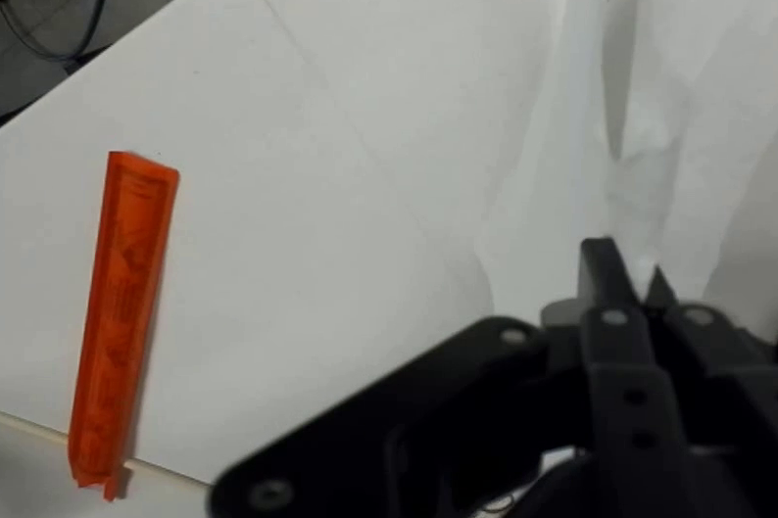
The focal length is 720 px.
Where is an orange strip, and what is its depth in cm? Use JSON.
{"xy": [125, 321], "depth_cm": 33.9}
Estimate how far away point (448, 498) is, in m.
0.11
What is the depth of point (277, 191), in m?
0.30
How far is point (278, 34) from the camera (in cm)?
26.8
